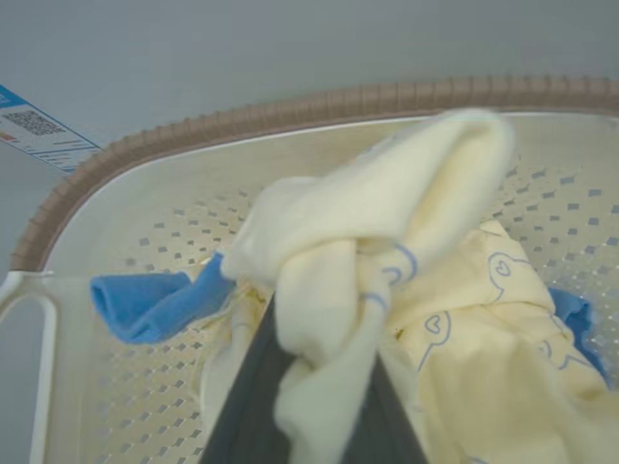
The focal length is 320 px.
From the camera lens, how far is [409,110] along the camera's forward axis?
0.370 feet

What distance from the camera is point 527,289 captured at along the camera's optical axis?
0.491 ft

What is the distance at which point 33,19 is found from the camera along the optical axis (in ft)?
0.41

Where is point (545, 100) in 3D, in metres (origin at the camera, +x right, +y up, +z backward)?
(0.074, 0.041, -0.096)

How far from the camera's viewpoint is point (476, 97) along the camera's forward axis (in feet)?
0.33

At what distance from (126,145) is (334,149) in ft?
0.28

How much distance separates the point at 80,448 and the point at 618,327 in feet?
0.82

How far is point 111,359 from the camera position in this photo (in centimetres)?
16.2

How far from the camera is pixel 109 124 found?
216 millimetres

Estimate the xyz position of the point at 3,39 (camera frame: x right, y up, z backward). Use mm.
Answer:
(-141, 89, -136)

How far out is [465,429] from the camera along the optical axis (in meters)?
0.12

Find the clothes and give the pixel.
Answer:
[366, 212]

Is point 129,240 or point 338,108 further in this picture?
point 129,240

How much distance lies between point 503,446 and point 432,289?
0.215ft

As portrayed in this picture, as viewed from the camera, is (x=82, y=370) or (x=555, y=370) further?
(x=82, y=370)

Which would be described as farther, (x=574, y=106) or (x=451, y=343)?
(x=451, y=343)

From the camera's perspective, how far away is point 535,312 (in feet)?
0.47

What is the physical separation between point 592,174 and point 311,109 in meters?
0.11
